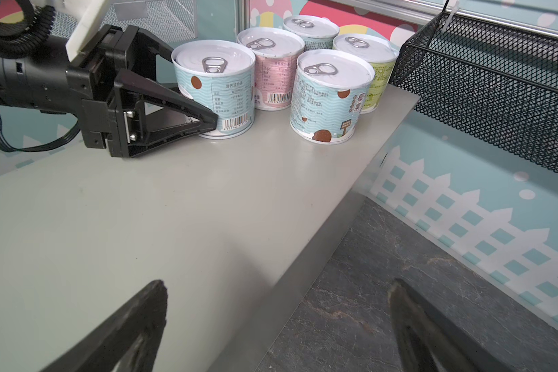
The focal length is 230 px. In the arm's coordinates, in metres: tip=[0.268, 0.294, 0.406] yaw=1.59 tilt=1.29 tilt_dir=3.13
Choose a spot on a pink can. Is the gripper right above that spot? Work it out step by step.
Pink can: pixel (271, 67)
Going straight down, the gripper lands at: (267, 329)
Error right in the image ≈ -0.003 m
Error up in the image ≈ 0.203 m
Image right, in the arm's axes = (cos(yaw), sin(yaw)) = (cos(1.59), sin(1.59)) = (-0.019, 1.000)
Image up, in the arm's axes = (-sin(yaw), cos(yaw)) = (-1.000, -0.019)
Move = error right × image right + error up × image up = -0.003 × (-0.019, 1.000) + 0.203 × (-1.000, -0.019) = (-0.203, -0.007) m
Goal = tip + move = (0.268, 0.294) + (-0.203, -0.007) = (0.065, 0.287) m
Distance to move = √((-0.203)² + (-0.007)²) = 0.203 m
Lined up (within 0.02 m)? 0.203 ≥ 0.02, so no
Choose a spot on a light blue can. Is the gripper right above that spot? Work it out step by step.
Light blue can: pixel (214, 77)
Going straight down, the gripper lands at: (267, 329)
Error right in the image ≈ -0.050 m
Error up in the image ≈ 0.147 m
Image right, in the arm's axes = (cos(yaw), sin(yaw)) = (cos(1.59), sin(1.59)) = (-0.019, 1.000)
Image up, in the arm's axes = (-sin(yaw), cos(yaw)) = (-1.000, -0.019)
Move = error right × image right + error up × image up = -0.050 × (-0.019, 1.000) + 0.147 × (-1.000, -0.019) = (-0.146, -0.053) m
Goal = tip + move = (0.268, 0.294) + (-0.146, -0.053) = (0.122, 0.241) m
Distance to move = √((-0.146)² + (-0.053)²) = 0.155 m
Lined up (within 0.02 m)? 0.155 ≥ 0.02, so no
